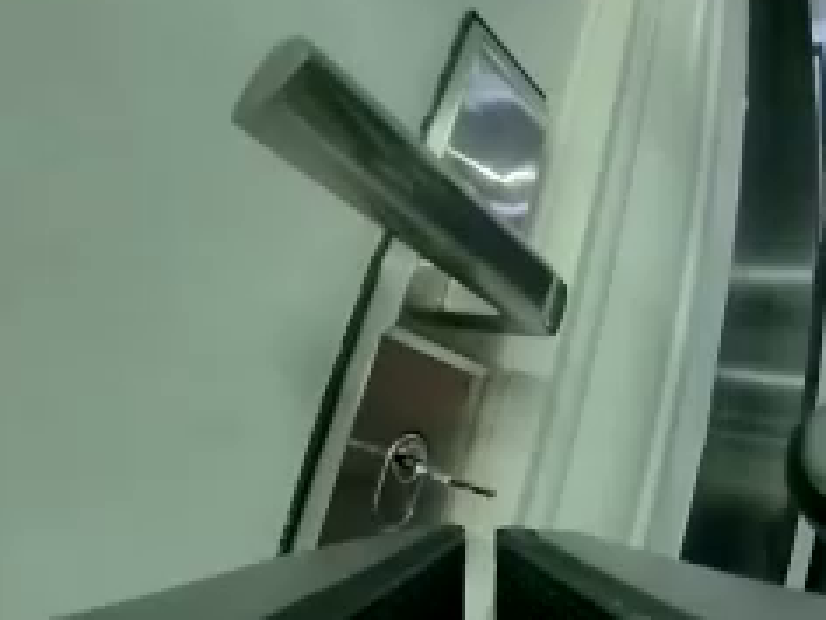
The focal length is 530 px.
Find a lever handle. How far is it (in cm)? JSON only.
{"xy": [390, 183], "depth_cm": 13.0}
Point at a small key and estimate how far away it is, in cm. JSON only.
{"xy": [418, 471], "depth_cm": 20.4}
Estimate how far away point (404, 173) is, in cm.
13.2
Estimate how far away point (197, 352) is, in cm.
15.0
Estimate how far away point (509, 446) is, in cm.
23.4
